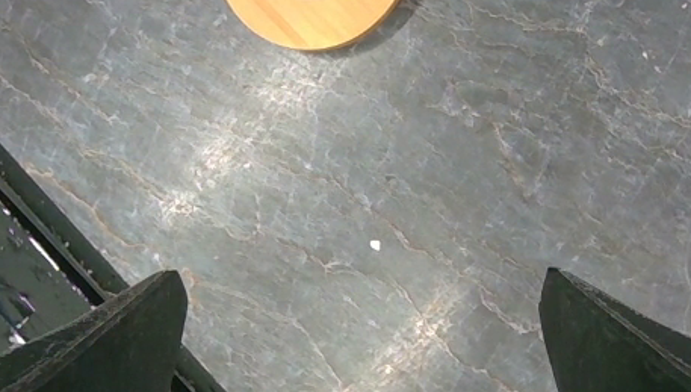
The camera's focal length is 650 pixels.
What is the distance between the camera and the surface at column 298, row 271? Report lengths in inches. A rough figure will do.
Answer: About 17 in.
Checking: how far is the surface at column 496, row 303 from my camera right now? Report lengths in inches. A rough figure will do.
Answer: About 16 in.
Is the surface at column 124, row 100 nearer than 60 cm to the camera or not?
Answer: Yes.
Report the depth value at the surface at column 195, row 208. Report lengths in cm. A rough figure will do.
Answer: About 44 cm.
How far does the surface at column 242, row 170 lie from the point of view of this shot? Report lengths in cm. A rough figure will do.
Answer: About 43 cm.
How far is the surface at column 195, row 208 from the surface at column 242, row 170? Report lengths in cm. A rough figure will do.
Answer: About 4 cm.
